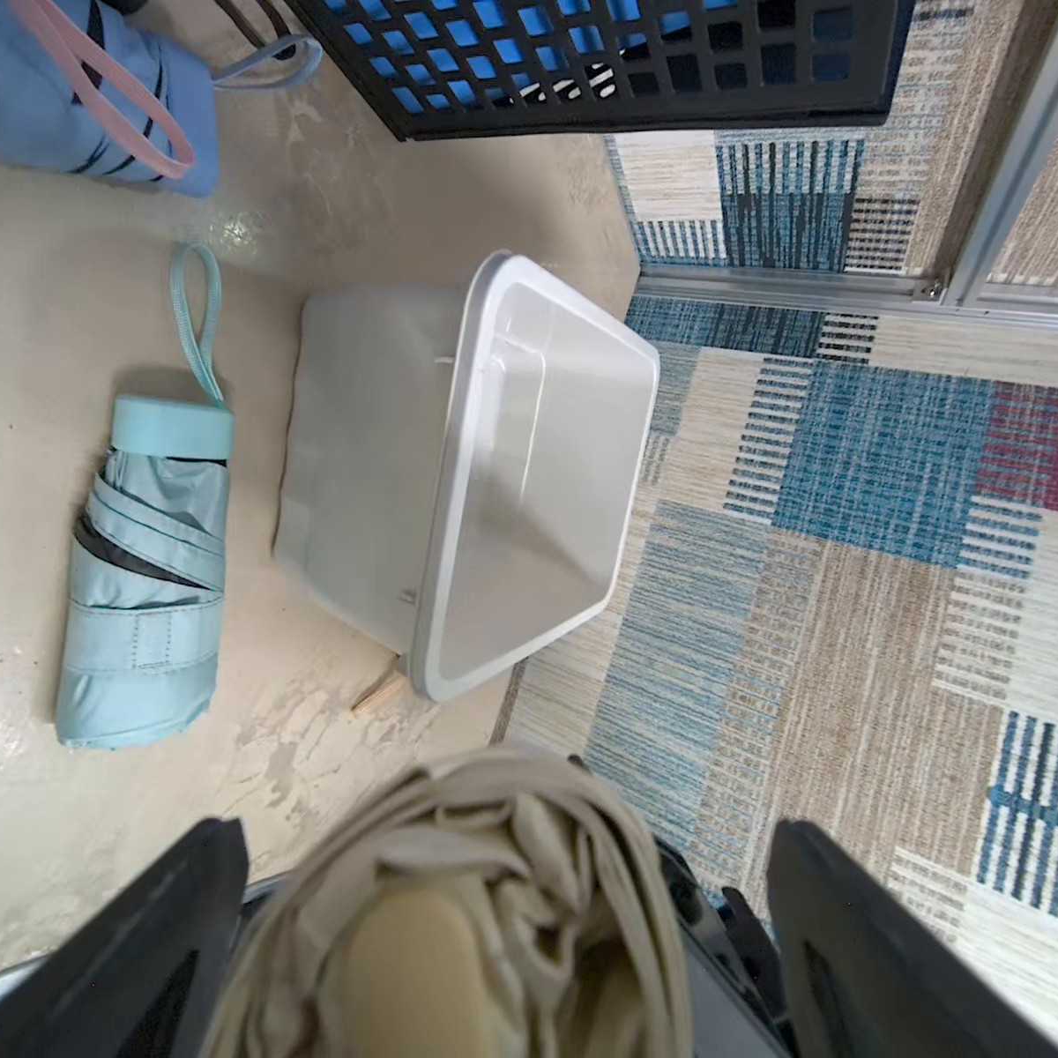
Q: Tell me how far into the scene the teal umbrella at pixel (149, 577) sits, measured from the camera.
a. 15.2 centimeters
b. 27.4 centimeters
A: b
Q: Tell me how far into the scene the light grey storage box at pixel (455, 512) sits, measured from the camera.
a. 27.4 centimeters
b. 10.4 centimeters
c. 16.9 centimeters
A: a
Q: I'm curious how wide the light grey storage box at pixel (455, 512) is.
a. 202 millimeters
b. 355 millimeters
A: a
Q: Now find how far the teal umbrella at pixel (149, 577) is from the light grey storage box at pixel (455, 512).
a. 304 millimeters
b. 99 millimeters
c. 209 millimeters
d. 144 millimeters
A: d
